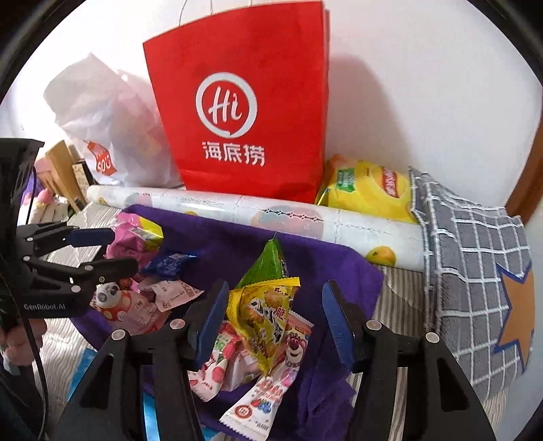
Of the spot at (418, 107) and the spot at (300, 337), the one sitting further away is the spot at (418, 107).
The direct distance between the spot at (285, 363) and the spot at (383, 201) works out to 23.3cm.
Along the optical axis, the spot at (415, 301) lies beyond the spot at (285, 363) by 6.1cm.
